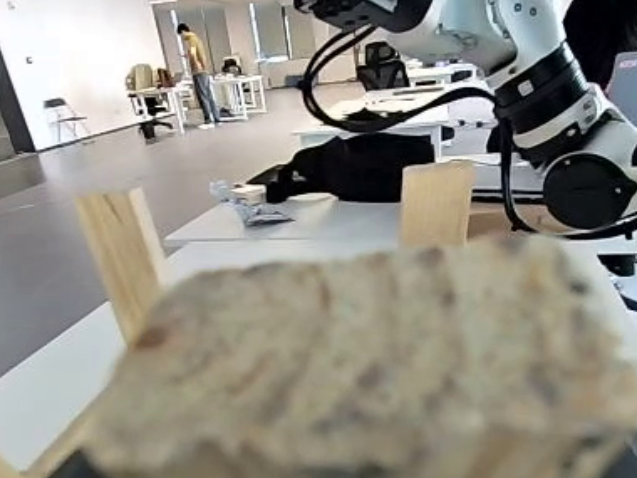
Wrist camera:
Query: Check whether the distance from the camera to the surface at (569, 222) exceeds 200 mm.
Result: Yep
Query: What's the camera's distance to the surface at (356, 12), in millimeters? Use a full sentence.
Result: Looking through the camera, the surface at (356, 12) is about 357 mm away.
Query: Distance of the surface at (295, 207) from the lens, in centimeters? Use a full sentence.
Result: The range from the camera to the surface at (295, 207) is 103.3 cm.
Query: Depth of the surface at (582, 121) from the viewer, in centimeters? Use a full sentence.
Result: The surface at (582, 121) sits 38.5 cm from the camera.
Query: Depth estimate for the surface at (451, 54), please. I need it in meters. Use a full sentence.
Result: The depth of the surface at (451, 54) is 0.387 m.
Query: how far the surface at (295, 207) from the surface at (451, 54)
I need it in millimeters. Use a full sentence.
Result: The segment joining the surface at (295, 207) and the surface at (451, 54) has a length of 665 mm.
